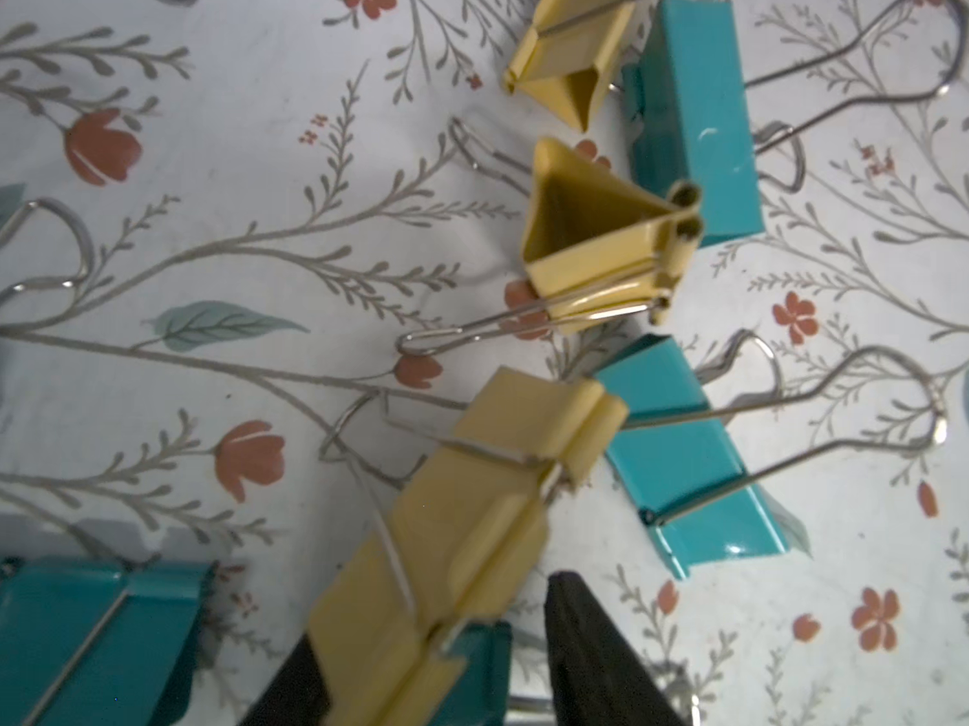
Q: Pushing the blue binder clip at pixel (x=47, y=646) leftward: does that bring it nearer the image centre?
A: no
Q: Which side of the yellow binder clip at pixel (x=598, y=280) is the blue binder clip at pixel (x=47, y=646) not on, right or left?
A: right
Q: When handing tools across in bottom-to-top image order, which of the yellow binder clip at pixel (x=598, y=280) or the blue binder clip at pixel (x=47, y=646) passes over first?
A: the blue binder clip
